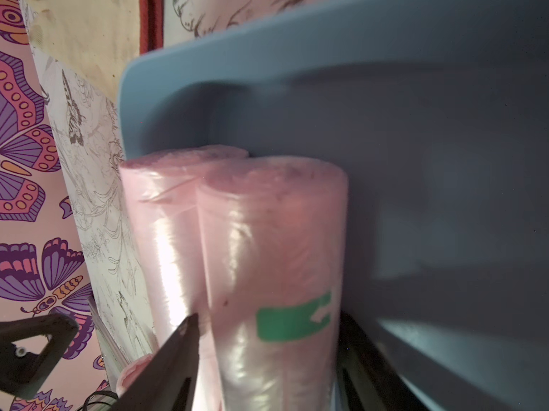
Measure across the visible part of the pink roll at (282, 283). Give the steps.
Actual span ~ 4.0 cm
Edges: (207, 283), (341, 283)
Span in the image = 341 - 207 = 134 px
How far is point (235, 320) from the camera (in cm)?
6.8
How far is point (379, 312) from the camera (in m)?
0.089
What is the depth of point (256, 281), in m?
0.062
